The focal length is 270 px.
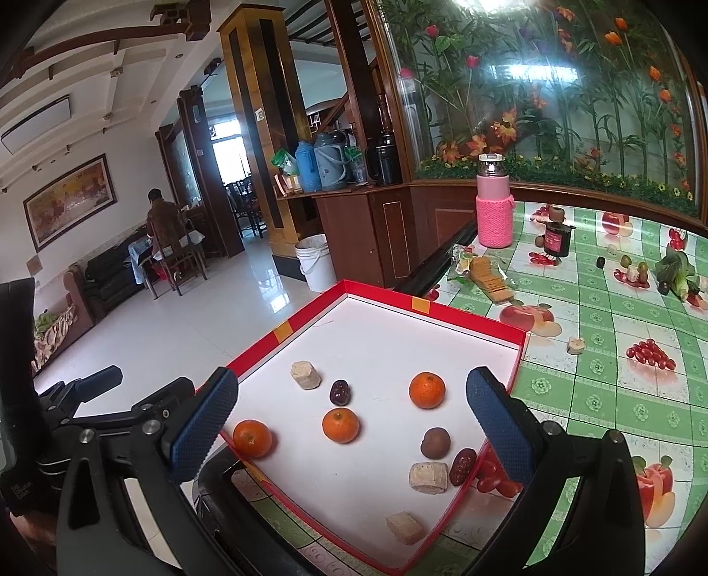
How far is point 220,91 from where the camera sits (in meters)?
2.906

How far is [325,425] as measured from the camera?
207 mm

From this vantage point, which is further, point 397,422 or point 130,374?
point 130,374

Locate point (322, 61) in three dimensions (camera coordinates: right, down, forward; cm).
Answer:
(-46.7, -381.2, 328.6)

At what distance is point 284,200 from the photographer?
1.992 metres

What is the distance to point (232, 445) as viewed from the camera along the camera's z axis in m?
0.191

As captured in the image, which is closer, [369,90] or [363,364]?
[363,364]

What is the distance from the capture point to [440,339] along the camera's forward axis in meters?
0.298

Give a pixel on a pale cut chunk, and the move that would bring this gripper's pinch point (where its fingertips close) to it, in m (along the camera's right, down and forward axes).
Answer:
[305, 375], offset (-0.045, 0.044, 0.125)

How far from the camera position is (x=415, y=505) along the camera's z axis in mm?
151

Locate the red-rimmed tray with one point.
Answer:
(516, 355)

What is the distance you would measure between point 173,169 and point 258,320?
3.707 metres

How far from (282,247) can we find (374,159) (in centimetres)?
121.9

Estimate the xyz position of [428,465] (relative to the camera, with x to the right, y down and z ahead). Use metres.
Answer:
(0.055, 0.122, 0.158)

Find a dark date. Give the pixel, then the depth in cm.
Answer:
[340, 392], 24.1 cm

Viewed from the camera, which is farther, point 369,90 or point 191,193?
point 191,193

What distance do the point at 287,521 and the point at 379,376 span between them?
0.554 feet

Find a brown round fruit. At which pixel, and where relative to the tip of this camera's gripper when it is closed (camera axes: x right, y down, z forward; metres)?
(435,442), offset (0.063, 0.078, 0.048)

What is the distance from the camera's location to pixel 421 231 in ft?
4.975

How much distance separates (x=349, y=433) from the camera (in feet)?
0.659

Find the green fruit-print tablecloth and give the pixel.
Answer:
(620, 399)

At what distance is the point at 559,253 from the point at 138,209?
16.885 ft
